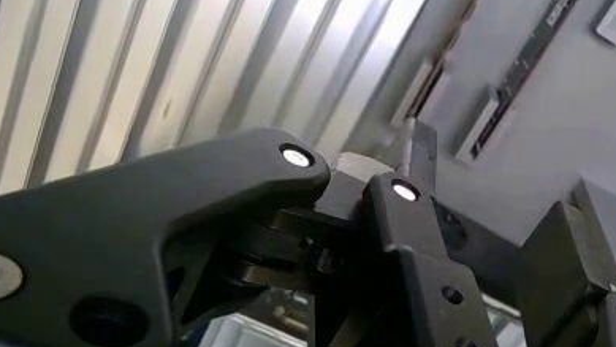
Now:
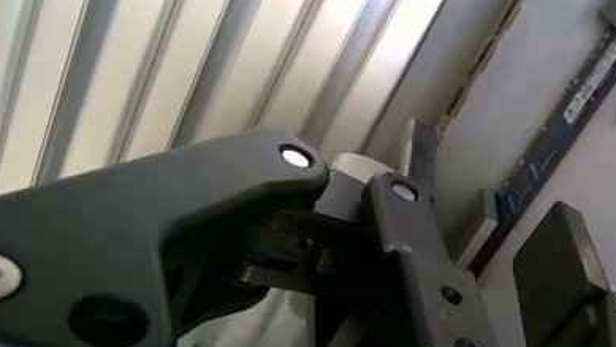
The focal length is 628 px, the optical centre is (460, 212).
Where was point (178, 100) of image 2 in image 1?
[260, 14]
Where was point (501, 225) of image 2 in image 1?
[500, 106]
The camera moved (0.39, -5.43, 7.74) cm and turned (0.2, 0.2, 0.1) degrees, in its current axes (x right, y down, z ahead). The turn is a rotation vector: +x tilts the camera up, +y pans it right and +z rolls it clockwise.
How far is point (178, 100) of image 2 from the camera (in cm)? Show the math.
In image 1: (260, 14)
Lens distortion: small
Corrected for the turn = (260, 14) rotated by (-0.2, -0.2, -0.1) degrees = (257, 17)
Parallax in y = 17 − 100 = -83 px
Pixels from centre = 17 − 212 = -195 px
Depth = (focal length × move down − pixels from centre × move ahead) / parallax = (628 × (-5.43) − (-195) × 7.74) / (-83) = (-3410.04 − (-1509.3)) / (-83) = -1900.74 / (-83) = 22.9 cm
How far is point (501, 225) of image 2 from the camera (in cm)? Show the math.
In image 1: (500, 106)
Lens distortion: small
Corrected for the turn = (500, 106) rotated by (-0.2, -0.2, -0.1) degrees = (498, 108)
Parallax in y = 108 − 225 = -117 px
Pixels from centre = 108 − 212 = -104 px
Depth = (focal length × move down − pixels from centre × move ahead) / parallax = (628 × (-5.43) − (-104) × 7.74) / (-117) = (-3410.04 − (-804.96)) / (-117) = -2605.08 / (-117) = 22.3 cm
